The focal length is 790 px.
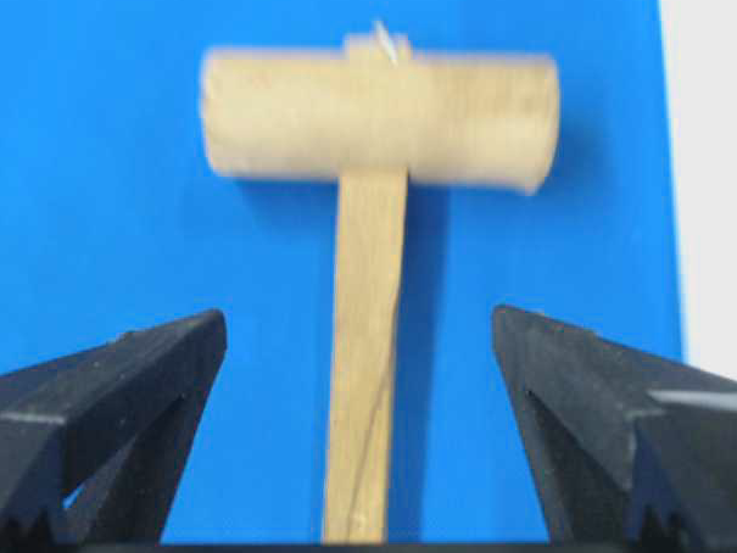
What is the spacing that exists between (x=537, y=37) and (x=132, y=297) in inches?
6.69

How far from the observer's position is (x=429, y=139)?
238 millimetres

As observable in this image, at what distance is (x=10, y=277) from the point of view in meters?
0.27

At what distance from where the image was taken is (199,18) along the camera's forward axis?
0.950 feet

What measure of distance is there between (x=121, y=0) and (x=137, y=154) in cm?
6.1

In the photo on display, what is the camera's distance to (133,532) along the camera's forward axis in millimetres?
119

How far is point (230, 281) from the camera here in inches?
10.28

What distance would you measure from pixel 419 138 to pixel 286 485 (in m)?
0.12

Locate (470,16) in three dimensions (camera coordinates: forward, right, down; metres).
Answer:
(0.291, 0.037, -0.095)

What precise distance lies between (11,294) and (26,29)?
0.10 m

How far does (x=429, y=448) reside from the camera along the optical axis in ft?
0.82

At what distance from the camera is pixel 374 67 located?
235 millimetres

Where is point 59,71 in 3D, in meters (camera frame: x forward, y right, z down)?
(0.288, -0.112, -0.075)

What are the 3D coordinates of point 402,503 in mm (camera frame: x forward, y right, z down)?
(246, 11, 71)

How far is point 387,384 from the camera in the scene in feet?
0.79

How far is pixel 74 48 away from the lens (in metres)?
0.29

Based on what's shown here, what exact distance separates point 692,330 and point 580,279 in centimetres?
4.0

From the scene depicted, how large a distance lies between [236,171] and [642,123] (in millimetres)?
141
